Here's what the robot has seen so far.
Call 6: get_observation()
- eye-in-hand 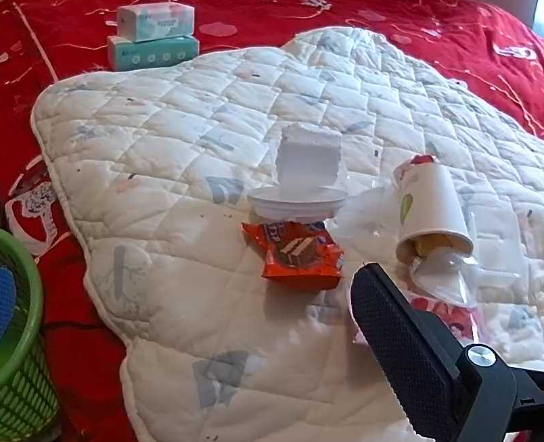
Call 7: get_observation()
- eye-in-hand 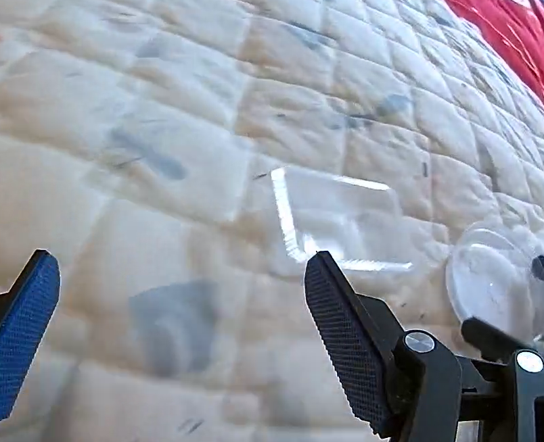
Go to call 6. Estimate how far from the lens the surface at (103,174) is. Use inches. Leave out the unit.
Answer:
16.1
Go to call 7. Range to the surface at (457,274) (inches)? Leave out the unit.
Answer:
10.5
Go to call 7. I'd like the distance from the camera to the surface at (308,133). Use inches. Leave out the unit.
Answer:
11.0
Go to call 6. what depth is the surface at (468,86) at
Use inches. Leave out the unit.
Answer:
31.7
